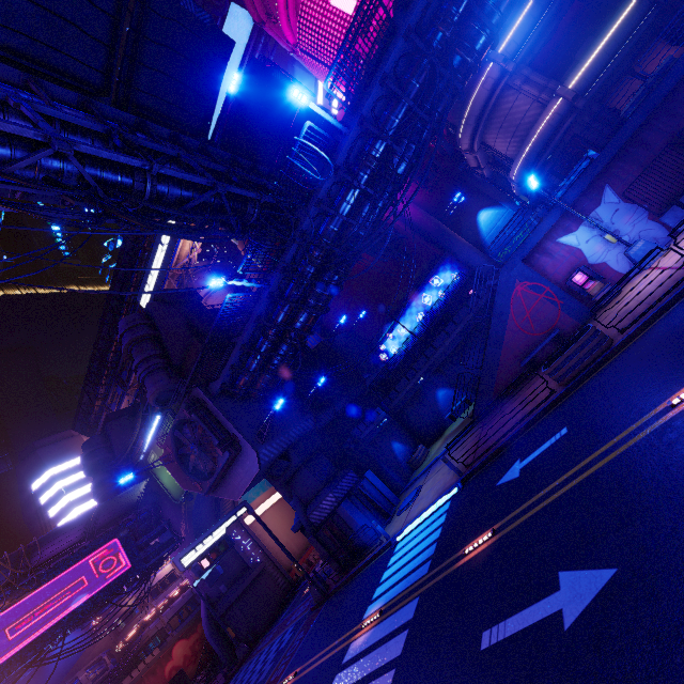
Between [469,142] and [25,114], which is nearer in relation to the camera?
[25,114]

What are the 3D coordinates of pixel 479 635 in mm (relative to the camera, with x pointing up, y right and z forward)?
(-5629, 2635, 6562)

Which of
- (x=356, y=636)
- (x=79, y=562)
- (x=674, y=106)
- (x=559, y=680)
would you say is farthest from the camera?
(x=79, y=562)

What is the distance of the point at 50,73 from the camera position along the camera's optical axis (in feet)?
35.9

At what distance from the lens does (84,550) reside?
27.0m

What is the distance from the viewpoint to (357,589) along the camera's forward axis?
51.8 ft

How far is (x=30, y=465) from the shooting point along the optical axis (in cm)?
5166

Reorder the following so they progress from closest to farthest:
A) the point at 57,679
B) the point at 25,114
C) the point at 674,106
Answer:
the point at 25,114 → the point at 674,106 → the point at 57,679

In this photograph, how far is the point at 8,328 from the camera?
231 feet

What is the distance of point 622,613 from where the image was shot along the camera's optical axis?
4.54m

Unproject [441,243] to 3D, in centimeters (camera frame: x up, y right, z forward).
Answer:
(911, 920, 3150)

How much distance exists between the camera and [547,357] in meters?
17.5

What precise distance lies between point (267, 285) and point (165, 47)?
972 centimetres

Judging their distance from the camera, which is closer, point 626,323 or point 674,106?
point 626,323

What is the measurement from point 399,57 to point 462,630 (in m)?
17.5

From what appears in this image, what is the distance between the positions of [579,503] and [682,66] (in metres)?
17.8

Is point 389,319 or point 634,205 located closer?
point 634,205

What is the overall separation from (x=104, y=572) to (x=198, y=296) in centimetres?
2449

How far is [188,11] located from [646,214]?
802 inches

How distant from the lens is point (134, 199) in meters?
10.2

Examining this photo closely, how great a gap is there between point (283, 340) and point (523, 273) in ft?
43.1

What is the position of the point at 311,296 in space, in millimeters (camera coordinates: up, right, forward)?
(2405, -1613, 18109)

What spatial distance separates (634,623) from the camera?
432 centimetres
